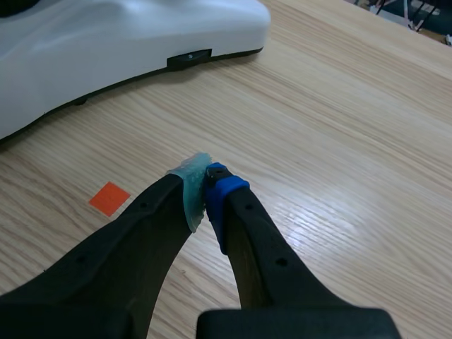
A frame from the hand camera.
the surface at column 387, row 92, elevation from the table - 0.0 centimeters.
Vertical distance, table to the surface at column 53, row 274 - 11.5 centimeters.
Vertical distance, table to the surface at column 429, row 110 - 0.0 centimeters.
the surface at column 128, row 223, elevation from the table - 10.4 centimeters.
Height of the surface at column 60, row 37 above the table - 6.0 centimeters.
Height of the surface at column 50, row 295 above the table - 12.0 centimeters.
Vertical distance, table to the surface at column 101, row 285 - 11.3 centimeters.
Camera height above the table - 18.4 centimeters.
